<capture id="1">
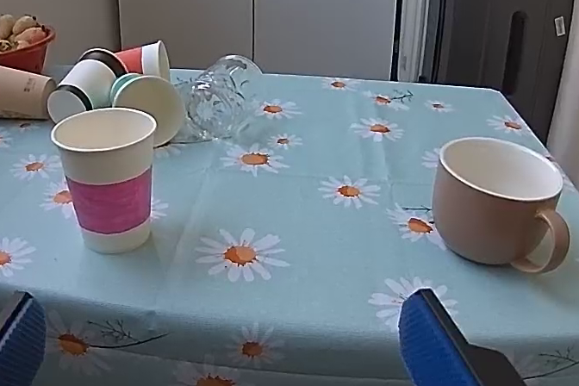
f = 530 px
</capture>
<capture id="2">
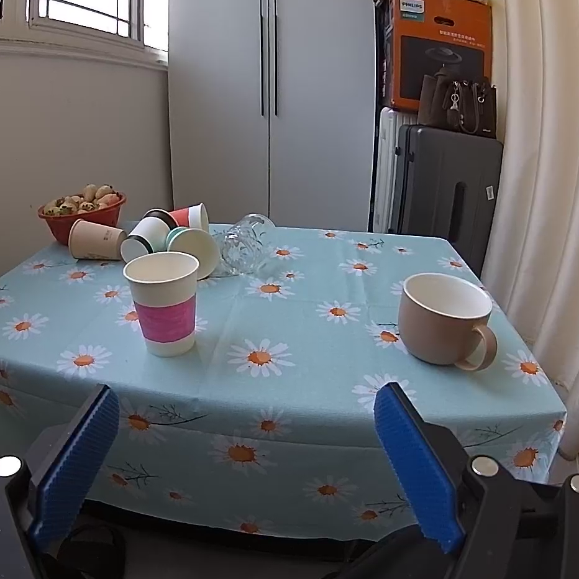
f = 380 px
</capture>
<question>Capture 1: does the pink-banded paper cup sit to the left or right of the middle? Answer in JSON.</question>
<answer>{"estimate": "left"}</answer>
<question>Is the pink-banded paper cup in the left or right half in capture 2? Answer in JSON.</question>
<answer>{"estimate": "left"}</answer>
